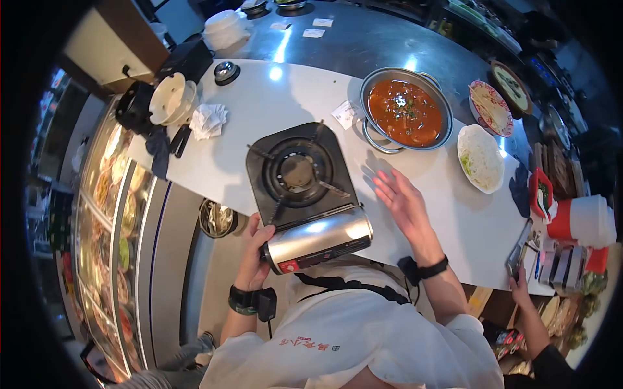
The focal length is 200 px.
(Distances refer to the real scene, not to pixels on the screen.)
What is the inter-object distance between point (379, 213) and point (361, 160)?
0.134 metres

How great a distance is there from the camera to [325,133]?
338 mm

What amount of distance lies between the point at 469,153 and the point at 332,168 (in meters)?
0.384

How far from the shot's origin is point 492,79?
523mm

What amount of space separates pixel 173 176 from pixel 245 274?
0.412m

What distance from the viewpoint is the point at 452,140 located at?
0.465m

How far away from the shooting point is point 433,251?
0.328 metres

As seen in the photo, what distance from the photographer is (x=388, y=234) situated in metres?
0.449

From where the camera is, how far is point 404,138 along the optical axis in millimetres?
442

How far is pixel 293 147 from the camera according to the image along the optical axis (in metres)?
0.341

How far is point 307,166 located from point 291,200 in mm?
66

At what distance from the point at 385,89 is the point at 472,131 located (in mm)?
281

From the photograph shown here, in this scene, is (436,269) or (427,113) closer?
(436,269)

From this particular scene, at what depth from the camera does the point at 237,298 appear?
309mm

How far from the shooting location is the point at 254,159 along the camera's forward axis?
325 mm

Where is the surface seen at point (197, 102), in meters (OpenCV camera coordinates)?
(-0.393, -0.291, 0.459)

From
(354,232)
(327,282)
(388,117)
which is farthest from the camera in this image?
(388,117)

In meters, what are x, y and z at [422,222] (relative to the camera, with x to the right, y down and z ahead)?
(0.178, 0.044, 0.336)

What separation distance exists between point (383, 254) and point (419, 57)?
71.2 cm

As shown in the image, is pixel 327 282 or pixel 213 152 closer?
pixel 327 282

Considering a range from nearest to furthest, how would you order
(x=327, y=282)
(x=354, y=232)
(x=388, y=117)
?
(x=354, y=232) → (x=327, y=282) → (x=388, y=117)

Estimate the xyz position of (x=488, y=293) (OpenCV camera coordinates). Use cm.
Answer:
(104.8, 61.4, 85.1)
